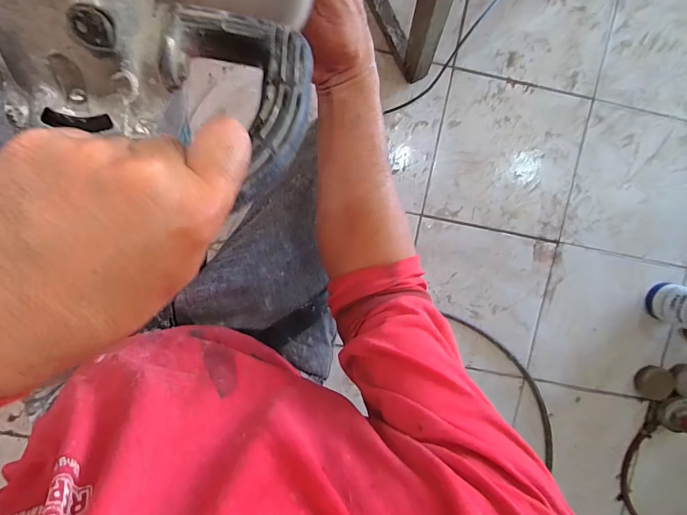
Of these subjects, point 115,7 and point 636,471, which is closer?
point 115,7

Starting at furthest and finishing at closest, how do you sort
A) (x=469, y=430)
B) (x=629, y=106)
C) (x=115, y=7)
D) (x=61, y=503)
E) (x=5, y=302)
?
(x=629, y=106) → (x=469, y=430) → (x=61, y=503) → (x=115, y=7) → (x=5, y=302)

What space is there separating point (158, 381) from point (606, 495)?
41.76 inches

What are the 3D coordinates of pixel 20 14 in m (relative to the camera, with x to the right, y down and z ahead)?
(-0.152, -0.115, 0.186)

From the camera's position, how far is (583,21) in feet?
2.627

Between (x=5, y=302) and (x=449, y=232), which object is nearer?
(x=5, y=302)

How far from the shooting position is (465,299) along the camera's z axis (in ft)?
2.857

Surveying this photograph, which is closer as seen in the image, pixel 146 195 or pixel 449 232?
pixel 146 195

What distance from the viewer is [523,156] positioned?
2.717ft

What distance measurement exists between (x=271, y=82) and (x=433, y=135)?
0.649 meters

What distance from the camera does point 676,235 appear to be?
2.887 feet

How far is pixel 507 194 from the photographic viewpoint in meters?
0.841

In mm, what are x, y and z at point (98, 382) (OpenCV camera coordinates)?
(-221, 112, 367)

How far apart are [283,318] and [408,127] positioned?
19.26 inches

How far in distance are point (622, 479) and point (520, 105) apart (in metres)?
0.879

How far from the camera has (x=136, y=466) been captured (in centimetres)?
26.5

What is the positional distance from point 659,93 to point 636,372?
59.3cm

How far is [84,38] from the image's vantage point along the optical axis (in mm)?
194

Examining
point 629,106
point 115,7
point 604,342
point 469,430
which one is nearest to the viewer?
point 115,7

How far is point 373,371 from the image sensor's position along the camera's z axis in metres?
0.349

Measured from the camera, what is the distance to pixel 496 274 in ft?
2.841

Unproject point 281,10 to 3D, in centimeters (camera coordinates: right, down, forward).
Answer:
(-4.1, -16.3, 26.2)

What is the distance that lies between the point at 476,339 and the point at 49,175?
84.8cm
